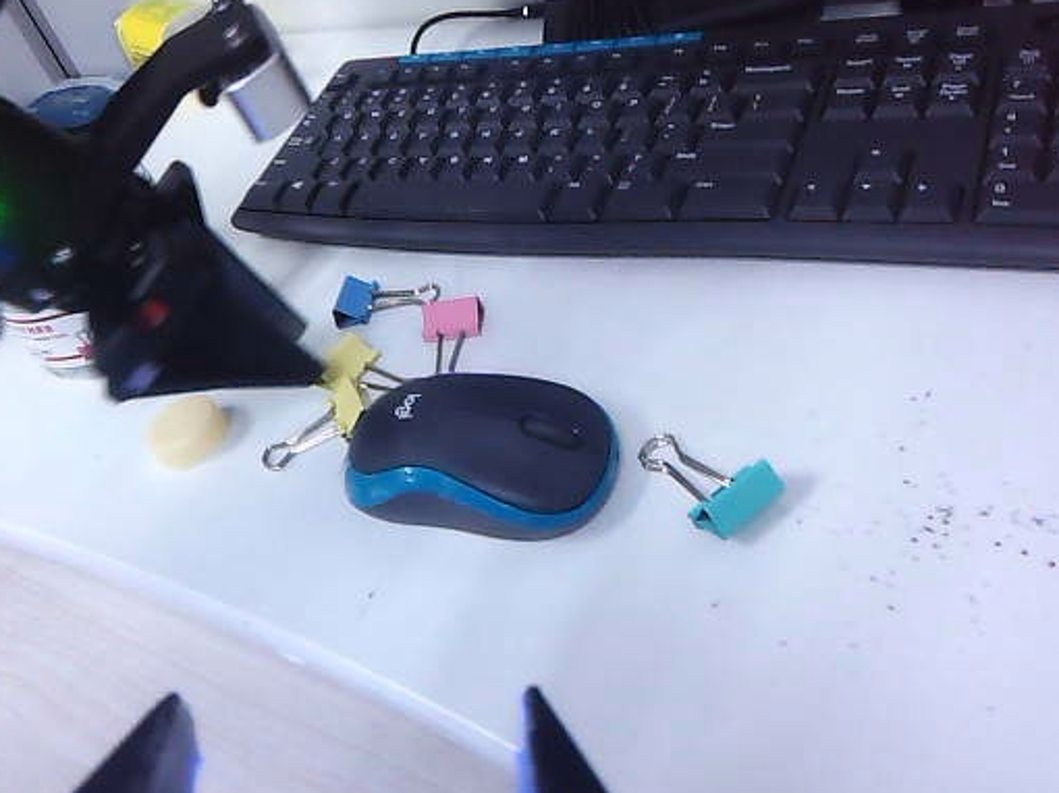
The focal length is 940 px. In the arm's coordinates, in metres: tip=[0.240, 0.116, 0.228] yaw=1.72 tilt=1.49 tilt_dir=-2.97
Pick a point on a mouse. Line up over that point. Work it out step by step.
Mouse: pixel (484, 453)
Where the gripper would land: below the picture
Error right in the picture ≈ -0.021 m
Error up in the picture ≈ 0.168 m
Picture right, in the arm's axes = (cos(yaw), sin(yaw)) = (cos(1.72), sin(1.72)) = (-0.149, 0.989)
Picture up, in the arm's axes = (-sin(yaw), cos(yaw)) = (-0.989, -0.149)
Move = error right × picture right + error up × picture up = -0.021 × (-0.149, 0.989) + 0.168 × (-0.989, -0.149) = (-0.163, -0.046) m
Goal = tip + move = (0.240, 0.116) + (-0.163, -0.046) = (0.077, 0.070) m
Length of the move = √((-0.163)² + (-0.046)²) = 0.169 m
Lined up before moving (within 0.02 m)? 0.169 ≥ 0.02, so no
